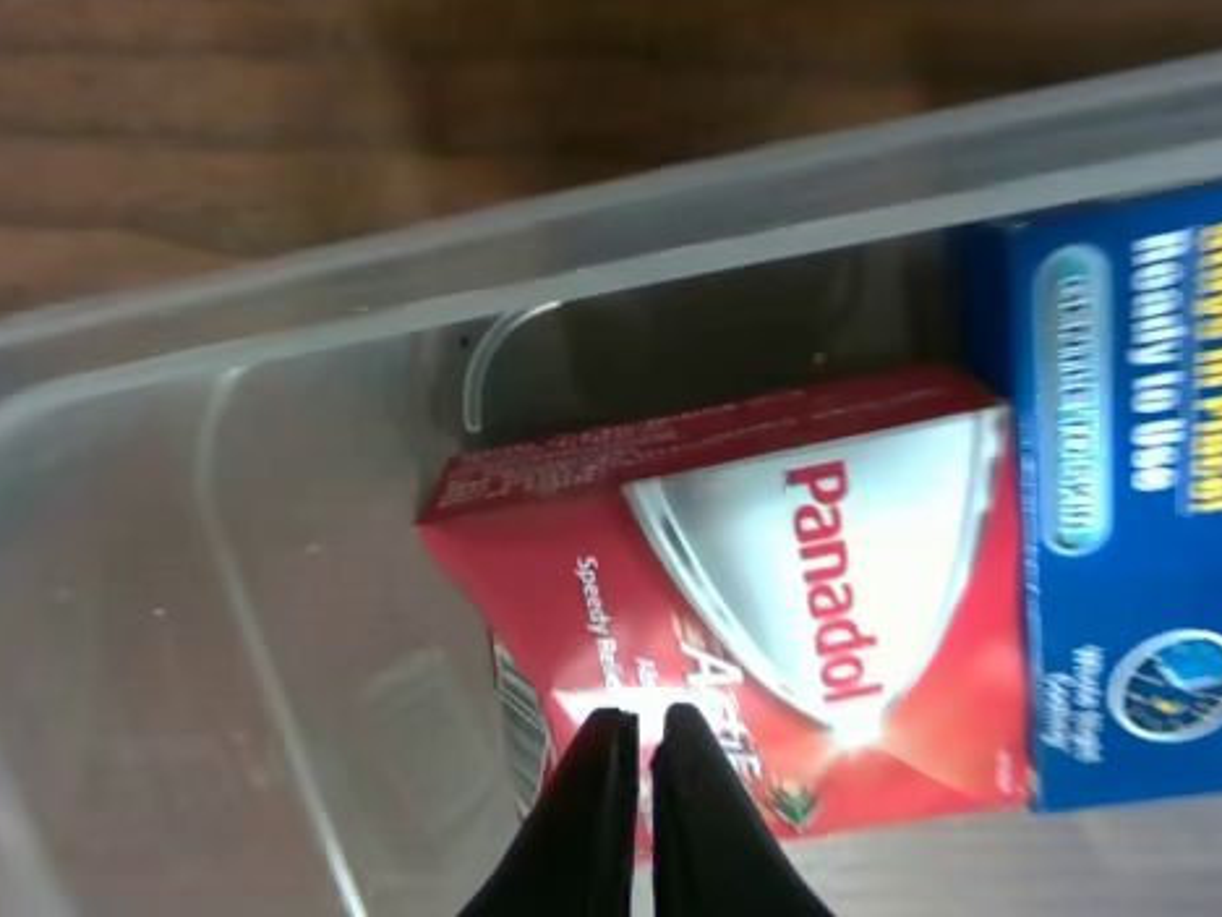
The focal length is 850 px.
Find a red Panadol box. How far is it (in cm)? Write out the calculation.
Location: (742, 560)
Edges: (506, 651), (1018, 580)
Apparent span = sqrt((1018 - 506)**2 + (651 - 580)**2) = 517 px
Physical span ~ 7.7 cm
Depth = focal length * physical span / apparent span = 850 * 7.7 / 517 = 12.7 cm
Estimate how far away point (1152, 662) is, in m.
0.129
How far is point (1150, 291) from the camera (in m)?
0.111
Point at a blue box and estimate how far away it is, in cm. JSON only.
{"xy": [1220, 367], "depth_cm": 11.4}
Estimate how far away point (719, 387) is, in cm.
15.3
